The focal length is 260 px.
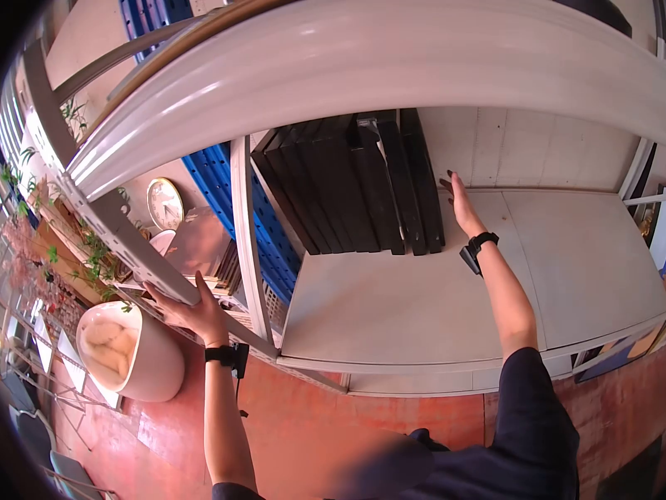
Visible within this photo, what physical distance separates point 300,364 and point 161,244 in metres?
0.86

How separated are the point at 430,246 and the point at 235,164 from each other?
1.741 feet

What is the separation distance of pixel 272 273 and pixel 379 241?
44.7 centimetres

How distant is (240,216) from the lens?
557mm

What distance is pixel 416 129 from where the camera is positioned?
0.41 meters

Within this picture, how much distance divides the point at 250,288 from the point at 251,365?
129.7 cm

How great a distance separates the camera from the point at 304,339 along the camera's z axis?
0.62 meters

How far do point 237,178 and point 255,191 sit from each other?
0.13 meters

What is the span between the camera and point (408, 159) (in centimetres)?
46.5

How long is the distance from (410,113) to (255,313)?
556mm

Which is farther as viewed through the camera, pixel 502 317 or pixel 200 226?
pixel 200 226

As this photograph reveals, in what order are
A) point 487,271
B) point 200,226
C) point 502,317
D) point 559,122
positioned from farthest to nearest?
point 200,226 > point 559,122 > point 487,271 > point 502,317

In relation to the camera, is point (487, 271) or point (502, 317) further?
point (487, 271)

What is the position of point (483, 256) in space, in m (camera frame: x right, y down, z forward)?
(0.291, 0.014, 0.438)

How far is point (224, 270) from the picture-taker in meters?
0.73

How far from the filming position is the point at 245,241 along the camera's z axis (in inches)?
22.21

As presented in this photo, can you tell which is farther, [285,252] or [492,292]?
[285,252]

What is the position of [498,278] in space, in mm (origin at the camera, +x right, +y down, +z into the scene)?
(296, 54, 391)

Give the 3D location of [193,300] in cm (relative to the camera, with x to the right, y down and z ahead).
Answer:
(-22.6, 8.1, 36.6)

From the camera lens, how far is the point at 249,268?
0.58 meters

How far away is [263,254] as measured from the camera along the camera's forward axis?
83.5cm

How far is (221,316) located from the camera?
1.312 ft

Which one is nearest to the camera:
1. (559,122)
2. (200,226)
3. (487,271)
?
(487,271)
